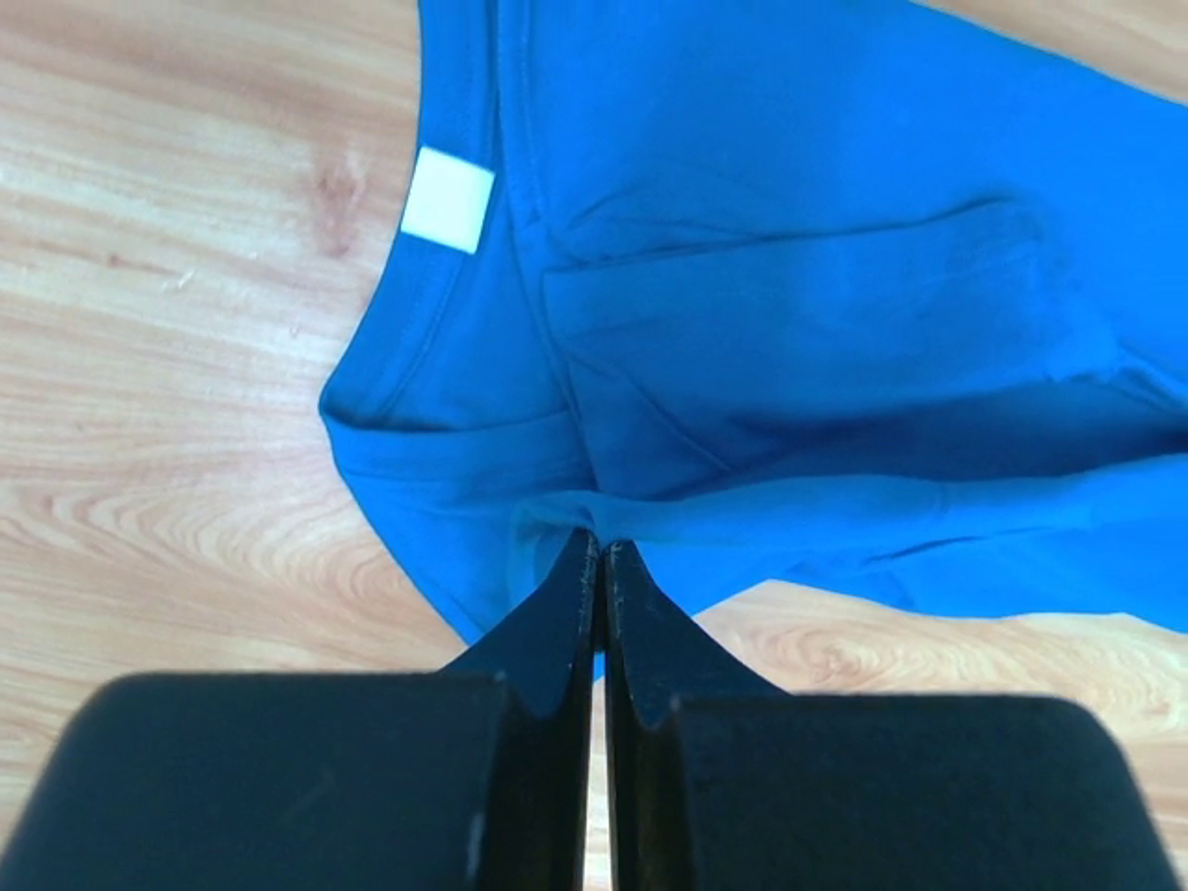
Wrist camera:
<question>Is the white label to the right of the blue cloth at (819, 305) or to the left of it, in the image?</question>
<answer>left</answer>
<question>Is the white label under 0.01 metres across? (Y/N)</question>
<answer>N</answer>
